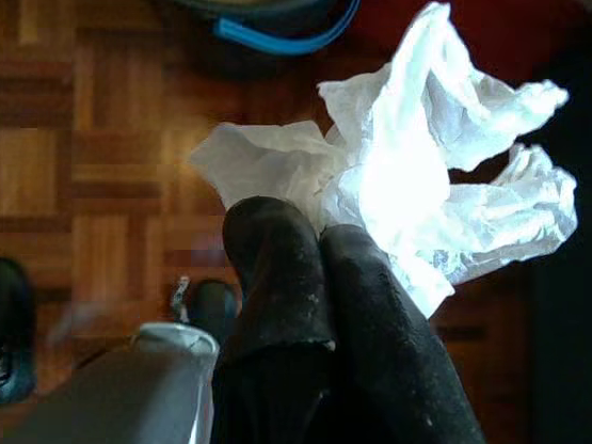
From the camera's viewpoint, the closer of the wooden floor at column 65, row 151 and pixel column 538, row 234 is pixel column 538, row 234.
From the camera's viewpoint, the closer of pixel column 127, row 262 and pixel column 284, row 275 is pixel column 284, row 275.
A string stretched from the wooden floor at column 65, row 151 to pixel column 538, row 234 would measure 26.9 in.
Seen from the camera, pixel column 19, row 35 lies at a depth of 25.4 in.
